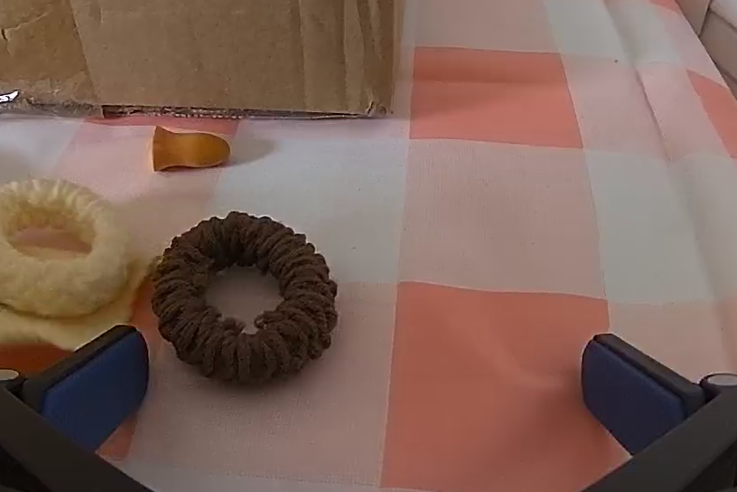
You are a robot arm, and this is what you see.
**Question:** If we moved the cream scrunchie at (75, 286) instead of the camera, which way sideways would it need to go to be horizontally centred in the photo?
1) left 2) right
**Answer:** 2) right

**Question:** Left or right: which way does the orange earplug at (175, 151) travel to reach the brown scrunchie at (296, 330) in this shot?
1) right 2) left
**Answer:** 1) right

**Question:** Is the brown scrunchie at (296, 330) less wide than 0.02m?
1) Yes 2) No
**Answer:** 2) No

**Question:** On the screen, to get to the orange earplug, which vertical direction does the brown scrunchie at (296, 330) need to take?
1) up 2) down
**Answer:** 1) up

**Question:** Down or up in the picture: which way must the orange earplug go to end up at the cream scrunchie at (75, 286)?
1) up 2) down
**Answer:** 2) down

